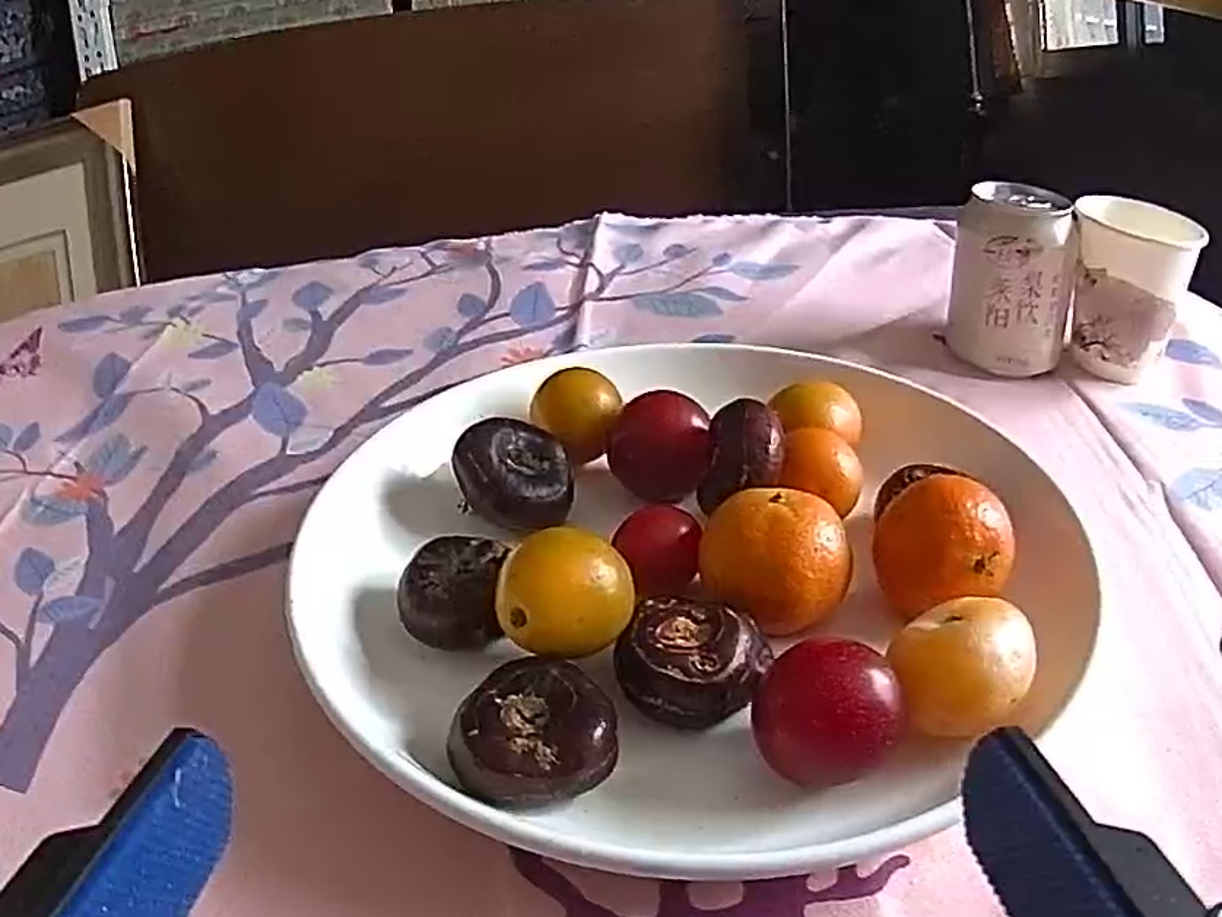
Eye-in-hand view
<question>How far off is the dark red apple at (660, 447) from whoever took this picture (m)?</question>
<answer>around 0.317 m</answer>
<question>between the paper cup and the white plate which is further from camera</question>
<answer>the paper cup</answer>
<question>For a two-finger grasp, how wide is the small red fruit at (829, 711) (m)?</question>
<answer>around 0.038 m</answer>
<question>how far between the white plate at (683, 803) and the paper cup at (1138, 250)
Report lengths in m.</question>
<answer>around 0.340 m</answer>
